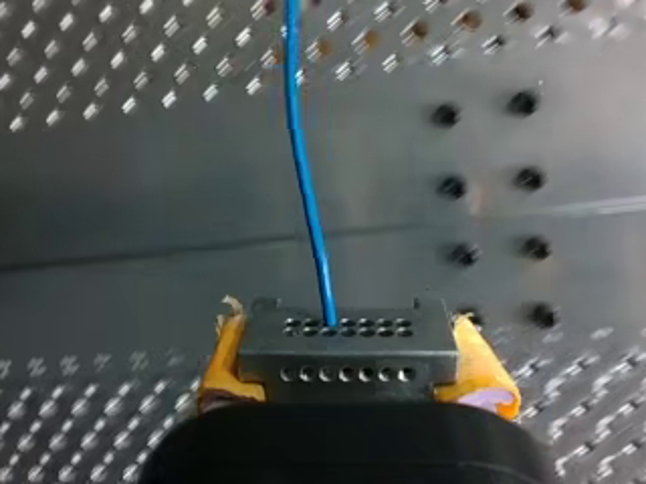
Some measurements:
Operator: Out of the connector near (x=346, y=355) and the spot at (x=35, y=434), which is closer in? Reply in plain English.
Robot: From the camera's viewpoint, the closer of the connector near (x=346, y=355) and the spot at (x=35, y=434) is the connector near (x=346, y=355).
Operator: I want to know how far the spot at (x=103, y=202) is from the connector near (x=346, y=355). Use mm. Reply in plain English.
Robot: The 3D distance between the spot at (x=103, y=202) and the connector near (x=346, y=355) comes to 215 mm.
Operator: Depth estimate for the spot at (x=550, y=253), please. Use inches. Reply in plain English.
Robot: The spot at (x=550, y=253) is at a depth of 9.9 in.
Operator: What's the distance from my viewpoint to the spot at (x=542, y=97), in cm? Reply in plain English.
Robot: In this image, the depth of the spot at (x=542, y=97) is roughly 23.9 cm.
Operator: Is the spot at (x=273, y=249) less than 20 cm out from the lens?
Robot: nope
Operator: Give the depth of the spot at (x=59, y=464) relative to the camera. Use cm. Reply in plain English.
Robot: The spot at (x=59, y=464) lies at roughly 33.4 cm from the camera.
